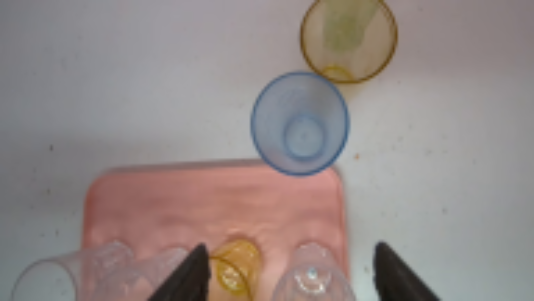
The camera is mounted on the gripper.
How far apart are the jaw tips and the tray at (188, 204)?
approx. 28.7 cm

